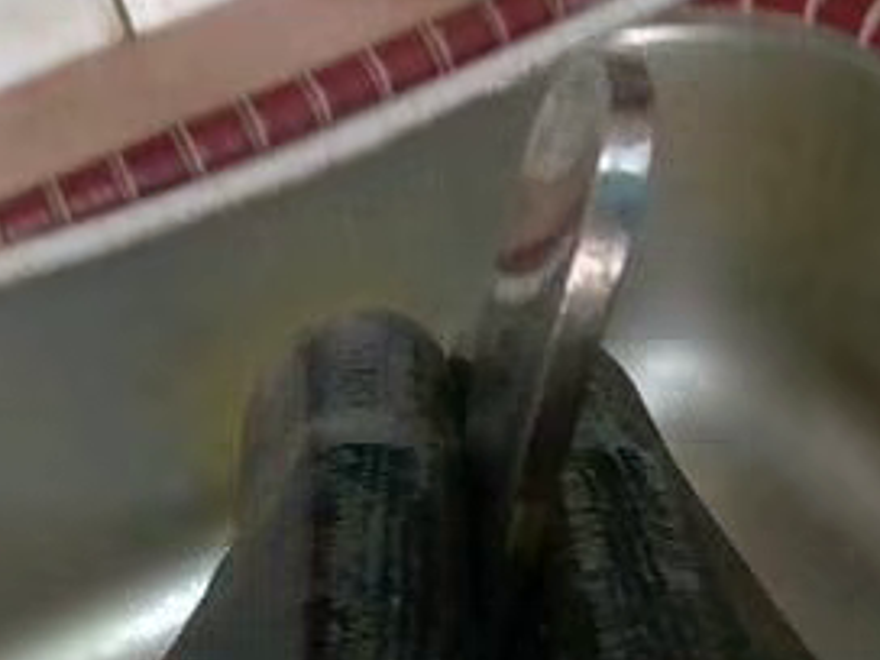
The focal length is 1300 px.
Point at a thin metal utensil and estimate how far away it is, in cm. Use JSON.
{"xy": [613, 140], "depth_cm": 6.5}
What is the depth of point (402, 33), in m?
0.378
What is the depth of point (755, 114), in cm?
36.1
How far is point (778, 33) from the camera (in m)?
0.349
